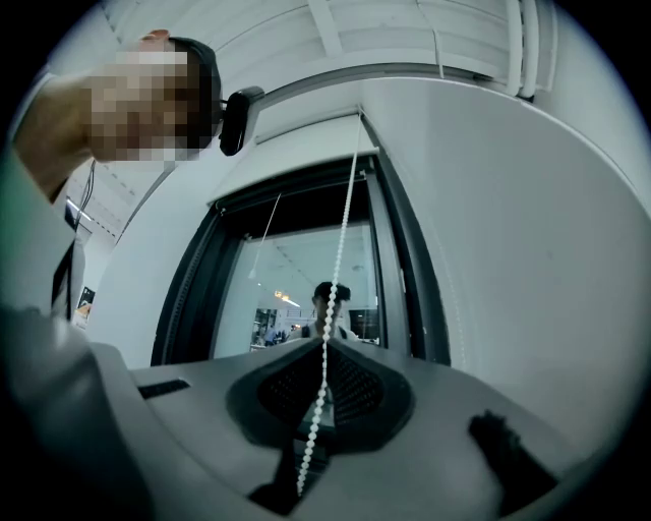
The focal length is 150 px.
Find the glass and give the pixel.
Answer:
(305,295)

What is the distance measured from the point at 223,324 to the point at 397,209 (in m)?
0.745

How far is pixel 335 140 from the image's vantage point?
0.530 m

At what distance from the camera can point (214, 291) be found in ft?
1.838

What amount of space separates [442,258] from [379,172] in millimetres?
344

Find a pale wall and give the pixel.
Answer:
(529, 255)

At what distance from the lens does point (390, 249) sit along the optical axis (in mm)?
297

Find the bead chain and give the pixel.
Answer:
[345,223]

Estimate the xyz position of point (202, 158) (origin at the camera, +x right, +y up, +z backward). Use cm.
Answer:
(-60.2, 49.9, -54.0)

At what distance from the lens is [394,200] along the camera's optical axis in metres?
0.312

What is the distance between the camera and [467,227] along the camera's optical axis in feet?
0.394

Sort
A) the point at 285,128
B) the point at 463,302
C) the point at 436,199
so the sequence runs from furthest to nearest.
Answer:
the point at 285,128 > the point at 436,199 > the point at 463,302

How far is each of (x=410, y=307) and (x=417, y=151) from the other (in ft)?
0.873

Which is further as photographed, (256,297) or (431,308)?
(256,297)

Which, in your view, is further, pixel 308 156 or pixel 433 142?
pixel 308 156

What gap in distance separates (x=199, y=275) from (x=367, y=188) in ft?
2.244

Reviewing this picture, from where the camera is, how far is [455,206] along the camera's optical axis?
13.7 centimetres

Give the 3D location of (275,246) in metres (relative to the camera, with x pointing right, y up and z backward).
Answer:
(-0.234, 0.064, -0.670)

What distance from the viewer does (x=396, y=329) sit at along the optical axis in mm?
227

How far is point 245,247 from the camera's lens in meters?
0.727
